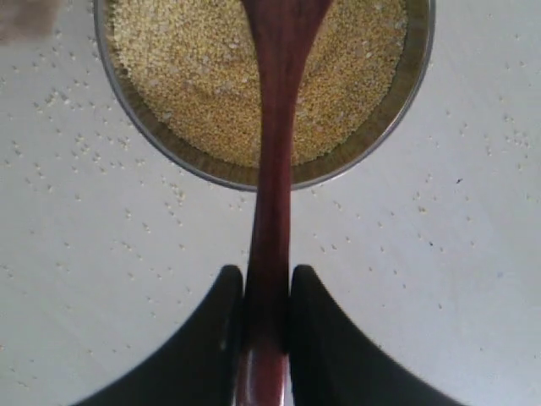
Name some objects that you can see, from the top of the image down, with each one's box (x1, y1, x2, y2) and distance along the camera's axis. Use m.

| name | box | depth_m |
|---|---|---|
| round metal bowl | [94, 0, 434, 191] | 0.186 |
| yellow grain | [112, 0, 407, 167] | 0.190 |

